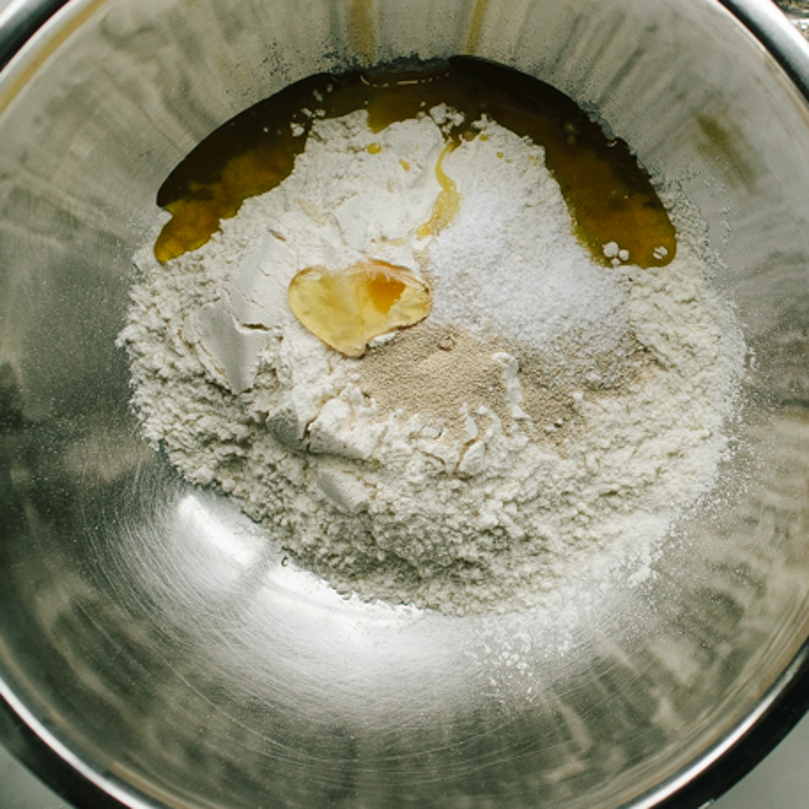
**Question:** What's the 3D distance the olive oil drizzle at pixel (409, 96) to pixel (765, 188)?
**Answer:** ~107 mm

**Question:** What distance is the pile of flour at pixel (438, 399) from the camera at?
**Answer:** ~326 mm

**Question:** i need the depth for the olive oil drizzle at pixel (409, 96)
**Answer:** ~348 mm

**Question:** Quick one: depth of pixel (765, 188)?
**Answer:** ~319 mm

**Question:** What distance is pixel (285, 636) from the camera at?
**Answer:** ~338 mm

**Question:** depth of pixel (680, 553)
**Answer:** ~333 mm

**Question:** Find the depth of pixel (684, 356).
**Answer:** ~335 mm

**Question:** The pile of flour at pixel (438, 399) to pixel (680, 553), how far?
**Answer:** ~80 mm

